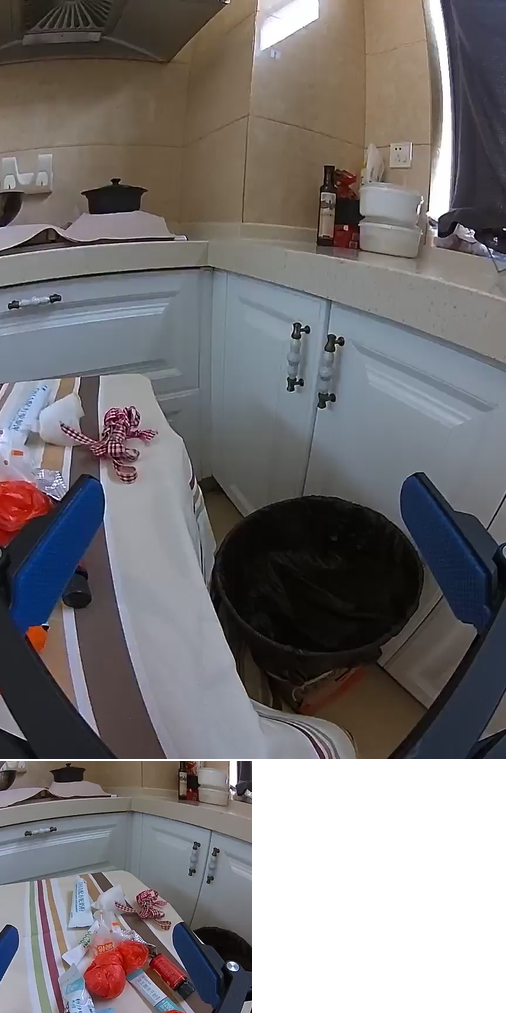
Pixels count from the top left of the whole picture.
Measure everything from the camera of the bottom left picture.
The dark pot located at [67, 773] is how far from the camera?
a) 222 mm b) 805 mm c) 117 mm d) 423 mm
b

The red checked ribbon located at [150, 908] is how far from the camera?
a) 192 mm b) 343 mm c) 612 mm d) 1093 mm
b

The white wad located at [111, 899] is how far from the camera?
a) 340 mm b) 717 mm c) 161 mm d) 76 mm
a

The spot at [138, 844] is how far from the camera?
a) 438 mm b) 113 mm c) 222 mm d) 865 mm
d

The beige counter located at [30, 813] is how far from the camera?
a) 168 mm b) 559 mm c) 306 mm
b

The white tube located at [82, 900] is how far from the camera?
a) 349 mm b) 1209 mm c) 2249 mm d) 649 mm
a

